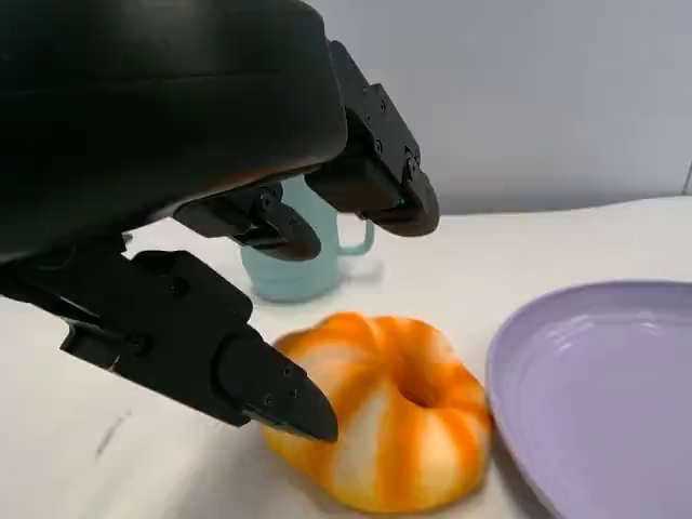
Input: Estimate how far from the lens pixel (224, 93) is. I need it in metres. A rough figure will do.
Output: Maybe 0.06 metres.
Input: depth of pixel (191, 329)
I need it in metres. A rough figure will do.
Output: Close to 0.09 metres.
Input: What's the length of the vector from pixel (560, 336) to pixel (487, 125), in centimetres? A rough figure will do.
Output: My estimate is 28 centimetres.
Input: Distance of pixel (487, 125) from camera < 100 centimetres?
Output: Yes
